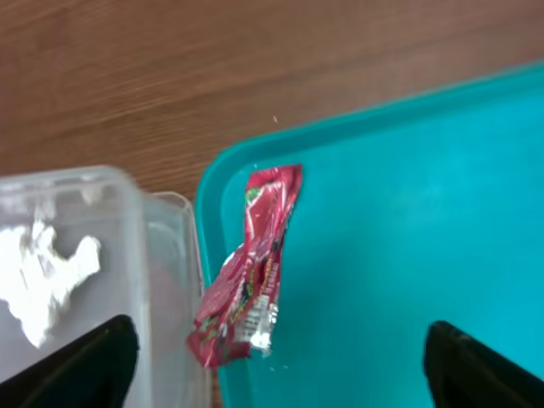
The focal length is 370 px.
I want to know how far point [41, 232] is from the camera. ~29.5 cm.
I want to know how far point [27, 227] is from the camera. ~29.6 cm.
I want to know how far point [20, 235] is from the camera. ~29.0 cm.
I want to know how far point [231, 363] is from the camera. ~25.7 cm.
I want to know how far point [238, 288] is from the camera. ~23.4 cm.
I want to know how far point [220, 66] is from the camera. ~30.3 cm.
